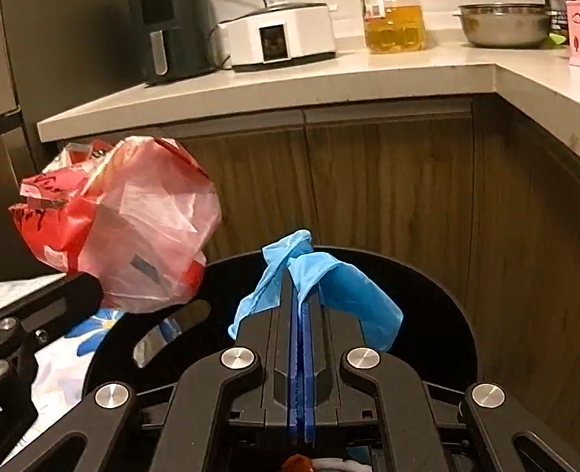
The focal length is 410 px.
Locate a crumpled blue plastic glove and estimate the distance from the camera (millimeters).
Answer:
[323, 283], 124 millimeters

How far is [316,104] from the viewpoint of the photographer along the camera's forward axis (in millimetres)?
651

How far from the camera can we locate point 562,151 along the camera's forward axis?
0.37 meters

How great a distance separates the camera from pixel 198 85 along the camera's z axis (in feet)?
2.46

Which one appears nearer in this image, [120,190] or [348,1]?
[120,190]

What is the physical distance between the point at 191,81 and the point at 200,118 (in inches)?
9.81

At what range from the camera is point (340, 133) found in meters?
0.67

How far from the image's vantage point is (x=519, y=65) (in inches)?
19.37

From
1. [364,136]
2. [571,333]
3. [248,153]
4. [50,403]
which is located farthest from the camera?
[248,153]

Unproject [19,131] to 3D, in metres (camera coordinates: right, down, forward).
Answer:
(-0.620, -0.215, 0.738)

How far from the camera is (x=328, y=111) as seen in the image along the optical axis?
0.65m

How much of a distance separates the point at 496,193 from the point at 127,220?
65.0 centimetres

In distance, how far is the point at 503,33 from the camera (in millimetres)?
754

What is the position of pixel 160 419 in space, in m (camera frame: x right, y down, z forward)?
(-0.027, 0.039, 0.075)

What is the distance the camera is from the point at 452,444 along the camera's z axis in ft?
0.23

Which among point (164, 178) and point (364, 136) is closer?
point (164, 178)

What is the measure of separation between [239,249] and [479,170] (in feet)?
1.63

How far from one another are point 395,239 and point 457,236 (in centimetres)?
12.0
